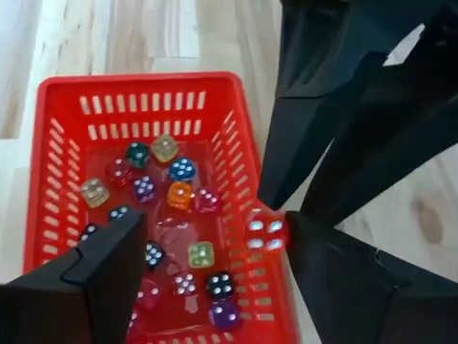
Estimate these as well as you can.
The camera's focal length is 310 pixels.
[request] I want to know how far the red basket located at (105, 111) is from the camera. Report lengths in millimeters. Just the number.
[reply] 190
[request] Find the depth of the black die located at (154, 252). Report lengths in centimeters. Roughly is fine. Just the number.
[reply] 18
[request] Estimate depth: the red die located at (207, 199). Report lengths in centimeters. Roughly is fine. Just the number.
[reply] 20
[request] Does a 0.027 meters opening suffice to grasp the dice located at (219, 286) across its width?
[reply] Yep.
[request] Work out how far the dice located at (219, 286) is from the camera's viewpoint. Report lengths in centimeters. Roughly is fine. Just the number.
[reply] 18
